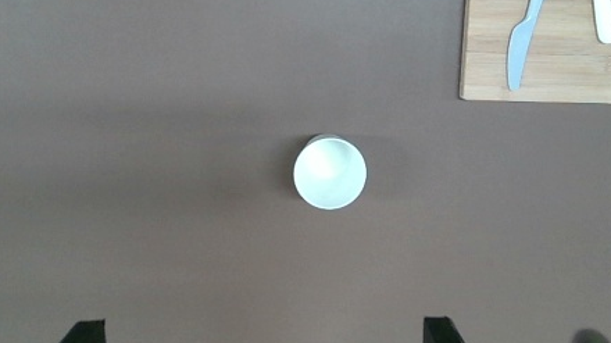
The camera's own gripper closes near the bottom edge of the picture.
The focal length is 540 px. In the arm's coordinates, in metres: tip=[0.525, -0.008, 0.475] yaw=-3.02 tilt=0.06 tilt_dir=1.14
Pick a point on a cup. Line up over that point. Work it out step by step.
Cup: pixel (329, 167)
Going straight down, the gripper lands at: (300, 112)
Offset right in the picture ≈ 0.033 m
Offset up in the picture ≈ -0.055 m
Picture right, in the arm's axes = (cos(yaw), sin(yaw)) = (cos(-3.02), sin(-3.02)) = (-0.993, -0.121)
Picture up, in the arm's axes = (-sin(yaw), cos(yaw)) = (0.121, -0.993)
Move = offset right × picture right + offset up × picture up = 0.033 × (-0.993, -0.121) + (-0.055) × (0.121, -0.993) = (-0.039, 0.051) m
Goal = tip + move = (0.525, -0.008) + (-0.039, 0.051) = (0.486, 0.043) m
Distance to move = √((-0.039)² + 0.051²) = 0.064 m
Already lined up (within 0.02 m)? 0.064 ≥ 0.02, so no
